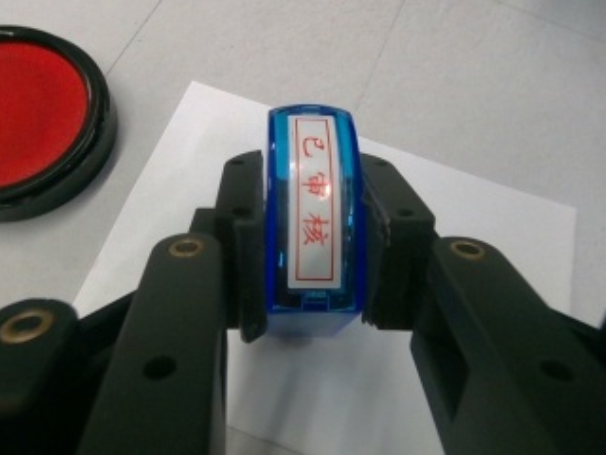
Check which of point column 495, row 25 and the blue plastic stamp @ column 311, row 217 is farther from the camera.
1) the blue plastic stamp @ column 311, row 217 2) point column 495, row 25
2
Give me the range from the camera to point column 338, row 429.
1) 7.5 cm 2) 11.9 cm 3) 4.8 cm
2
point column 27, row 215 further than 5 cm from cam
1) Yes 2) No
1
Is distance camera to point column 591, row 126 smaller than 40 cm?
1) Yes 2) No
1
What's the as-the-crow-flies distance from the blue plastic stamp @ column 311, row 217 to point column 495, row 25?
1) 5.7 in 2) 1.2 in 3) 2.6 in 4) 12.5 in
1
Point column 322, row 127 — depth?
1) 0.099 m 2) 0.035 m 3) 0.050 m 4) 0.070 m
1
